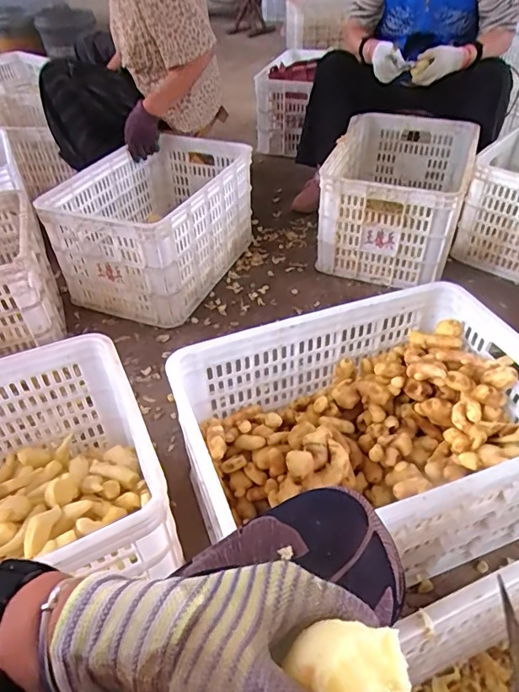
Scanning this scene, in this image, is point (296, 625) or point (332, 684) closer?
point (332, 684)

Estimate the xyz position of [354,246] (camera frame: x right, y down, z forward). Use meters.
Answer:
(0.253, -0.266, 1.297)

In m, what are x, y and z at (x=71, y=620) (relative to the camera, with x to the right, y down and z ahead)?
(-0.085, 0.123, 0.219)

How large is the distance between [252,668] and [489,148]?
1.44 meters

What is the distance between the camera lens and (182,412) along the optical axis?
753 millimetres

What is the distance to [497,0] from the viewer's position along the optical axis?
1.38 meters

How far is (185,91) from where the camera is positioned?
1.37 meters

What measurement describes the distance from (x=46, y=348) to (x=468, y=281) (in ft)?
3.68

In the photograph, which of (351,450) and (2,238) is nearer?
(351,450)

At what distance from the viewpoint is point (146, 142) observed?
1420mm

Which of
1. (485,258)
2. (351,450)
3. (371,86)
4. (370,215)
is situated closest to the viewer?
(351,450)

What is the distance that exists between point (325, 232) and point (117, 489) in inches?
33.67

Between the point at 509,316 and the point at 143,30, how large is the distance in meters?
1.21

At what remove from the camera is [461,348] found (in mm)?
828

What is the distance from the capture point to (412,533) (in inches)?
24.45

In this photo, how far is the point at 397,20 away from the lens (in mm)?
1477

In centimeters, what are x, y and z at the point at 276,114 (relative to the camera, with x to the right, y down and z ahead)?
(6.8, -91.9, 192.6)

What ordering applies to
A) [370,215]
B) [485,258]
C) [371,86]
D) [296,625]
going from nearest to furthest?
[296,625] < [370,215] < [485,258] < [371,86]

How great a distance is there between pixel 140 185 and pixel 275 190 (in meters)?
0.52

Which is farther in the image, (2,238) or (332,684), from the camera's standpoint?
(2,238)

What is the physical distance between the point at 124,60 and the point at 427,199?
0.95m

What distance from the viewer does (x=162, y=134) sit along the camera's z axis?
55.51 inches

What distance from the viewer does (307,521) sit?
0.37 meters
